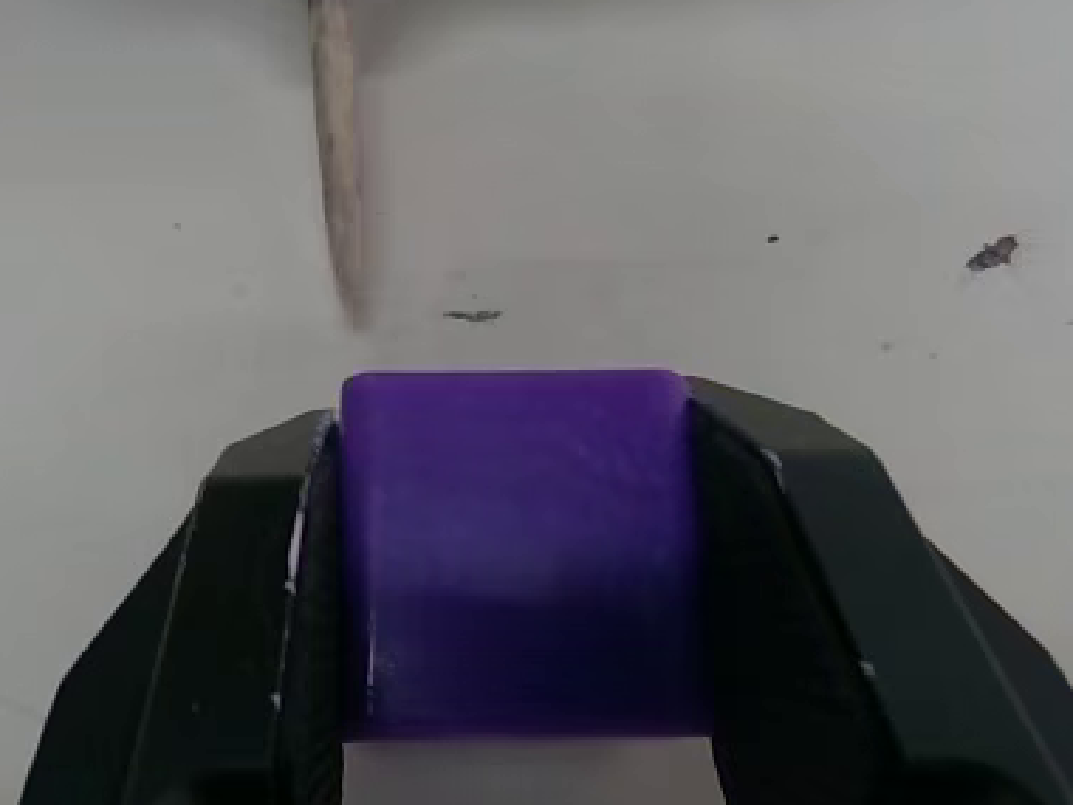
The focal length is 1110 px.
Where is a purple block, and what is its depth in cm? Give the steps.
Location: (520, 507)
Edge pixels: (519, 373), (526, 732)
Size in pixels = sqrt((526 - 519)^2 + (732 - 373)^2) = 359 px
Physical size ≈ 2.7 cm
Distance from the camera = focal length * physical size / size in pixels = 1110 * 2.7 / 359 = 8.3 cm
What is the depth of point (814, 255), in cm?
12.5
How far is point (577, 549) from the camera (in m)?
0.082
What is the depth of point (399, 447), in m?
0.086
